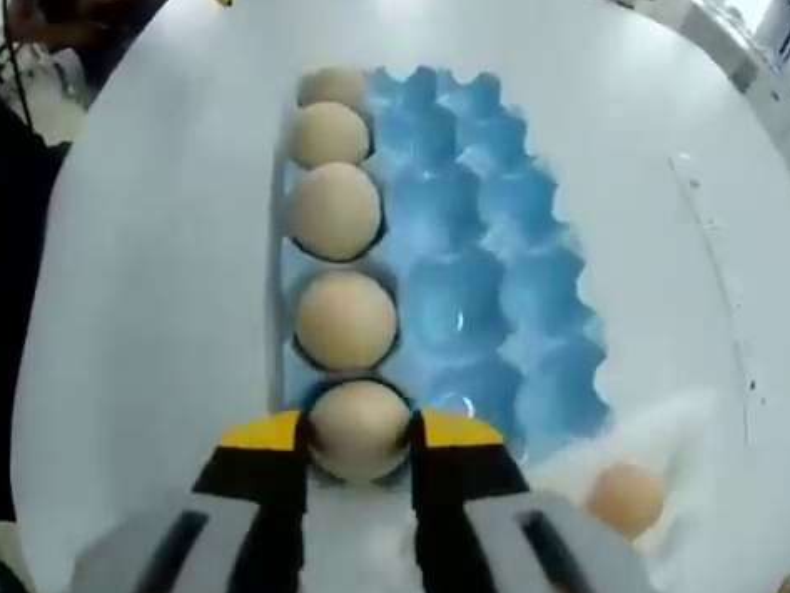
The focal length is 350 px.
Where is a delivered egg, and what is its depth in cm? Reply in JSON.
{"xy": [361, 416], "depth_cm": 9.7}
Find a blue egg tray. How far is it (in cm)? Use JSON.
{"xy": [498, 344], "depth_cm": 13.2}
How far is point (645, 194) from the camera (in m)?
0.21
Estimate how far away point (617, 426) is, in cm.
11.3
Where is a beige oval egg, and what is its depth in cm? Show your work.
Location: (346, 316)
Edge pixels: (296, 321), (396, 321)
Size in the image = 396 - 296 = 100 px
Real size ~ 3.7 cm
Distance = focal length * real size / size in the image = 350 * 3.7 / 100 = 12.9 cm
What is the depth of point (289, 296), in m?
0.14
